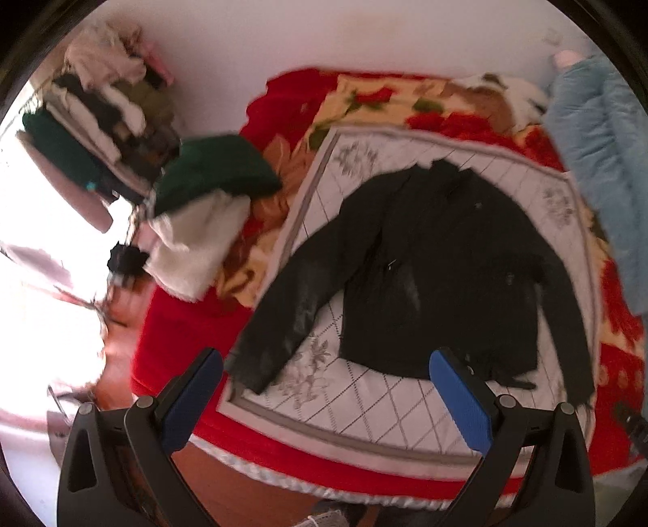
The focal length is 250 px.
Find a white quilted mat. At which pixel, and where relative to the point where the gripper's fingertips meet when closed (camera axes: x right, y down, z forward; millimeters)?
(365, 410), offset (72, 211, 264)

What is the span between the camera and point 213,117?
1315 mm

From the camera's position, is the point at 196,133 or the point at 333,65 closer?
the point at 333,65

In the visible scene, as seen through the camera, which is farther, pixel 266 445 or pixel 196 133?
pixel 196 133

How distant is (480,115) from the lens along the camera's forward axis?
0.609 metres

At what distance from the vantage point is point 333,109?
28.63 inches

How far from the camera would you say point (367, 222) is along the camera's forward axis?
0.503m

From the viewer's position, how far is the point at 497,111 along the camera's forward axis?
0.587 meters

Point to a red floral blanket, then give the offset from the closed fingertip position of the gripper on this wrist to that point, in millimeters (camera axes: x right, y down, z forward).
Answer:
[413,106], offset (310, -626, 548)

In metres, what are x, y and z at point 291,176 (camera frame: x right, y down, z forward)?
(-0.092, -0.260, 0.618)

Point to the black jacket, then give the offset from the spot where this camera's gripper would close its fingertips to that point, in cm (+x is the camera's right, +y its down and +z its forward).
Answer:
(438,260), offset (22.4, -6.3, 32.4)

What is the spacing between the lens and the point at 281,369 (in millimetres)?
448

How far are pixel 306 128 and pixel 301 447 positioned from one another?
0.873 metres

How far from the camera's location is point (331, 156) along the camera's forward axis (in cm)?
62.9

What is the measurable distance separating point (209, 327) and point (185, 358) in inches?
3.88

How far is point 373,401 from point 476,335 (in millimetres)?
229

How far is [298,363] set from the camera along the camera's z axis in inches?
17.59

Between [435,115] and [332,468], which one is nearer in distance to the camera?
[332,468]

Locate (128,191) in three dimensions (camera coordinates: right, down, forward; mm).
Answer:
(-1236, -522, 1112)

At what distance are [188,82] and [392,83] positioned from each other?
1246 millimetres
